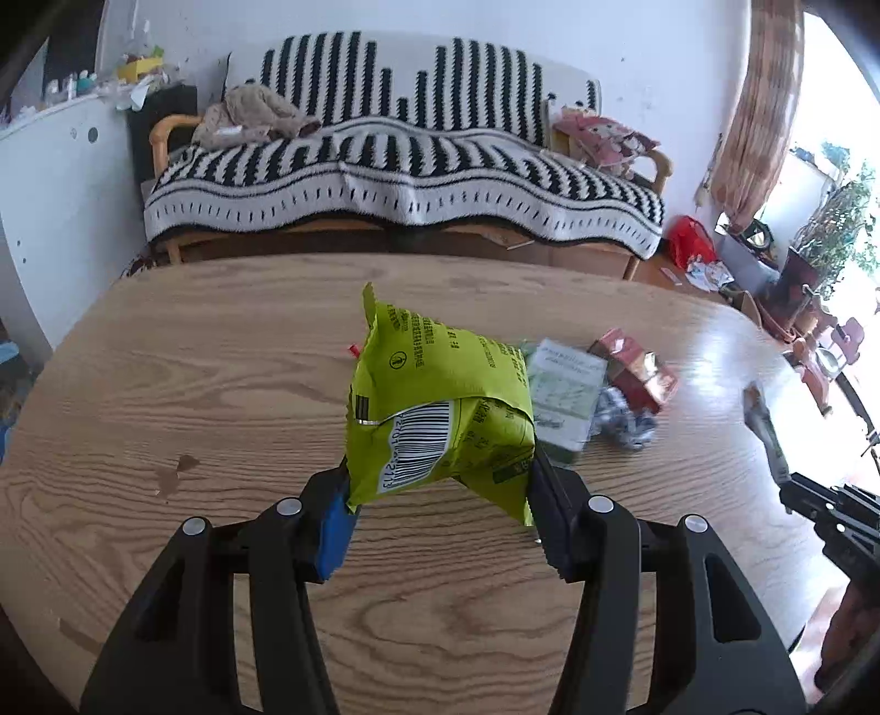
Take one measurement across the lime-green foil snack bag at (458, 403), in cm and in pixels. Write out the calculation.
True span ≈ 5.4 cm
Edge pixels: (350, 395), (531, 409)
Apparent span = √((531 - 350)² + (409 - 395)²) = 182 px
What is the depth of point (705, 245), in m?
1.696
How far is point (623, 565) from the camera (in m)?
0.052
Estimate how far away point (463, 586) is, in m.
0.161
